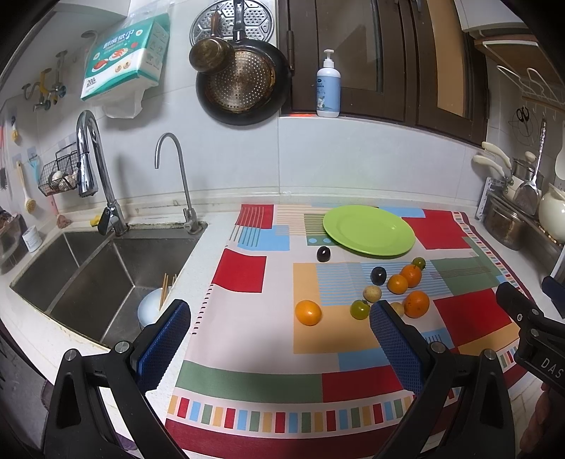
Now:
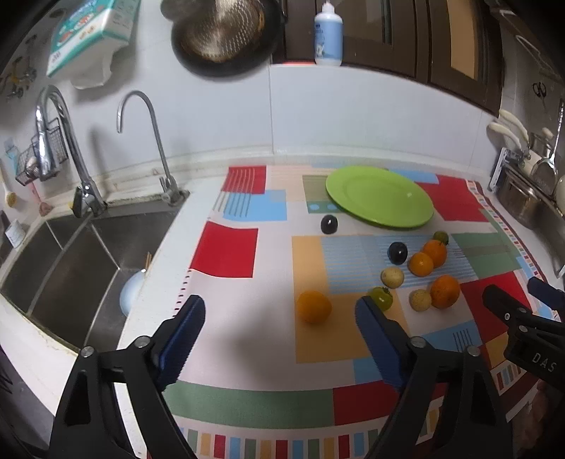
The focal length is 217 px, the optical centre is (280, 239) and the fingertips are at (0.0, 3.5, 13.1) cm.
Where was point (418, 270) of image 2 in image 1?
[394, 288]
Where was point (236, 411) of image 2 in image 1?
[244, 390]
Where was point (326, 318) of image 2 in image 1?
[318, 323]
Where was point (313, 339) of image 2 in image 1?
[307, 337]
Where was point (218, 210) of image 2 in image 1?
[233, 240]
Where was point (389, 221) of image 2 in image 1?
[374, 251]
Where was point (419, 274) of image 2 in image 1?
[396, 292]
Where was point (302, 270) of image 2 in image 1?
[300, 288]
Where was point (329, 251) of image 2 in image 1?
[323, 275]
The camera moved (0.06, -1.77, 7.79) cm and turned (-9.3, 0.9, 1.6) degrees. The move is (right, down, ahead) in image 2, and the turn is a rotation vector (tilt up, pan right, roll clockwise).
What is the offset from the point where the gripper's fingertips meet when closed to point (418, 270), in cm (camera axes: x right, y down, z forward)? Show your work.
In image 1: (394, 288)
Lens distortion: too large to triangulate
Estimated depth: about 23.5 cm
Right of the camera: about 17.7 cm
Down from the camera: about 3.9 cm
Offset = (right, down, depth) - fingertips = (17.7, 3.9, 23.5) - (0.0, 3.5, 13.1) = (17.7, 0.4, 10.4) cm
Between the fingers? no
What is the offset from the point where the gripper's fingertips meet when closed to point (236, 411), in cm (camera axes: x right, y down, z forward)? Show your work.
In image 1: (244, 390)
Lens distortion: too large to triangulate
Estimated depth: about 14.4 cm
Right of the camera: about -3.8 cm
Down from the camera: about 15.1 cm
Offset = (right, down, depth) - fingertips = (-3.8, 15.1, 14.4) - (0.0, 3.5, 13.1) = (-3.8, 11.6, 1.3) cm
Between the fingers? no
